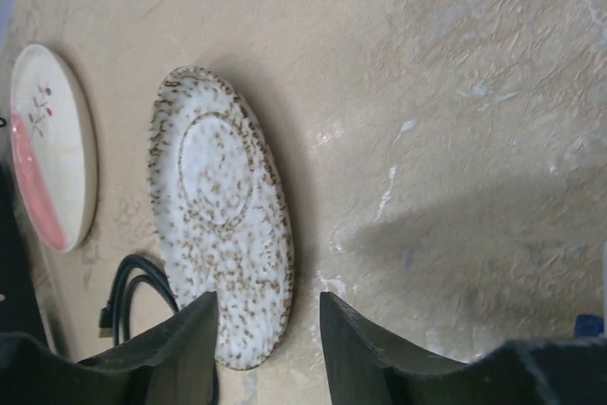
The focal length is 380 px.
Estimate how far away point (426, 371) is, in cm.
6.2
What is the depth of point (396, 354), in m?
0.08
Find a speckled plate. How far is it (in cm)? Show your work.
Position in the image: (219, 208)
Opposite edges: (191, 66), (251, 367)
Size in the image = sqrt((251 - 191)^2 + (367 - 66)^2) = 307 px
Actual size: about 17.2 cm
Distance = focal length * actual size / size in the image = 380 * 17.2 / 307 = 21.3 cm
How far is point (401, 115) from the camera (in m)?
0.14
